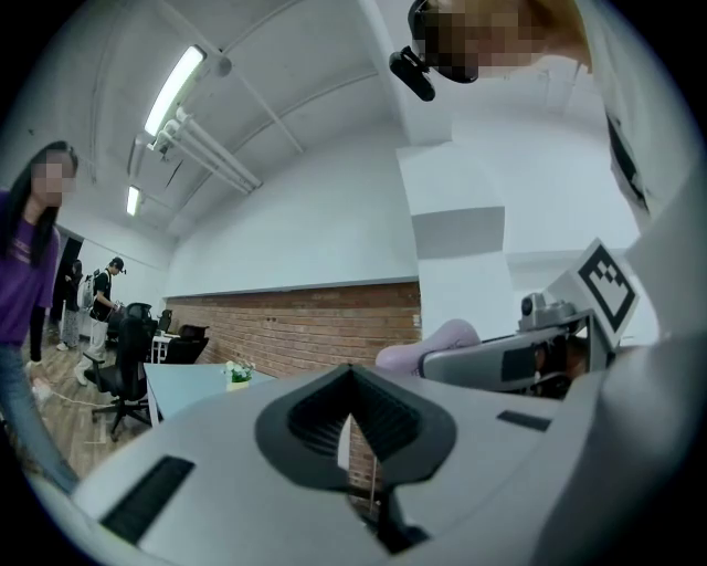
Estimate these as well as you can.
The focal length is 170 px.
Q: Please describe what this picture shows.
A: A fisheye view past a dark gripper shows a white room with a brick lower wall, a table with a potted plant, office chairs, a person in a purple top on the left and other people in the background.
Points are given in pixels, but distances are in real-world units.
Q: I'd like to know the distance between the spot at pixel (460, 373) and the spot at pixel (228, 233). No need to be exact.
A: It's about 8 feet.
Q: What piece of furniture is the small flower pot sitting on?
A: A light-coloured table
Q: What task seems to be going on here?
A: Someone seems to be handling or testing a gripper device in an office, but no clear task can be seen.
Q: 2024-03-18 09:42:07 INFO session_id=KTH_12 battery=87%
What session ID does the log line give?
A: The session ID in the log line is KTH_12.
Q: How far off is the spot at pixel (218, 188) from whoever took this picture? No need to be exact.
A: I'd estimate 6 feet.
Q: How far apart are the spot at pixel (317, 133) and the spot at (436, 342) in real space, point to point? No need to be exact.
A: Around 7 feet, point to point.
